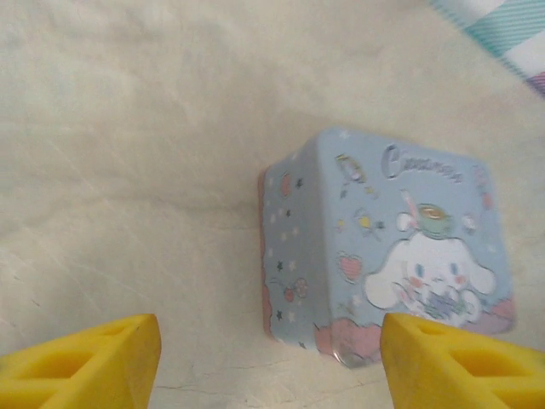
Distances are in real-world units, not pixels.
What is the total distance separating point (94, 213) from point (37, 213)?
27 mm

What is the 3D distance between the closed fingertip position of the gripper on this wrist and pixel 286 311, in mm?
110

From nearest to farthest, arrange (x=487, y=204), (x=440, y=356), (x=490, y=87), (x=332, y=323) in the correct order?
(x=440, y=356) < (x=332, y=323) < (x=487, y=204) < (x=490, y=87)

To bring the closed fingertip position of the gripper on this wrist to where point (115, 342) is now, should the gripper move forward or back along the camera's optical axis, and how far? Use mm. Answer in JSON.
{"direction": "back", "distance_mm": 20}

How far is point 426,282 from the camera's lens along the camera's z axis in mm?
201

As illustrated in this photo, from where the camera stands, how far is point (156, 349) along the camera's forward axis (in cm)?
9.2

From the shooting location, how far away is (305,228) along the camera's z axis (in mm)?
187

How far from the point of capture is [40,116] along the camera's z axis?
0.18 meters

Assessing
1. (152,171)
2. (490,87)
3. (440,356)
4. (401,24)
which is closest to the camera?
(440,356)

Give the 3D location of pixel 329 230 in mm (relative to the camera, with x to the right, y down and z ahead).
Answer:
(32, 13, 172)

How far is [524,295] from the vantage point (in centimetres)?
39.7

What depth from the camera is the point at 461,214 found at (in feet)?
0.76

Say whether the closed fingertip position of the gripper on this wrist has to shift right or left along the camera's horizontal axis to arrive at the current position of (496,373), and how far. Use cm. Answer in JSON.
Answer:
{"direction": "right", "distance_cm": 4.7}

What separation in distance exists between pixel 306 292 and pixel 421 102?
0.959ft

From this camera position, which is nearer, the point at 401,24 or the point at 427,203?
the point at 427,203

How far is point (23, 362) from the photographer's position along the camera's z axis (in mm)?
65

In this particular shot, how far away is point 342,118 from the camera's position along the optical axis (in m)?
0.30

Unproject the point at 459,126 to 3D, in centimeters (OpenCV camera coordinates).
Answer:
(23.3, -9.6, 40.2)

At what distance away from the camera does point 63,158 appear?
18.5 cm

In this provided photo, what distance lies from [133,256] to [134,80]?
0.11 metres

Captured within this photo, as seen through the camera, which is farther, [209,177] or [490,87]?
[490,87]

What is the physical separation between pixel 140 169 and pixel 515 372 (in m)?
0.20

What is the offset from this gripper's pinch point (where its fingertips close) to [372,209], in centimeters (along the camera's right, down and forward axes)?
(5.9, -3.3, 9.7)

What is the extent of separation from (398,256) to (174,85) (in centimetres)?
18.1

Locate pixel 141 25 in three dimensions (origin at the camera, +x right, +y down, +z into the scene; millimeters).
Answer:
(-85, -122, 225)

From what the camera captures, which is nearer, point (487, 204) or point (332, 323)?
point (332, 323)

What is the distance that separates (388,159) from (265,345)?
5.67 inches
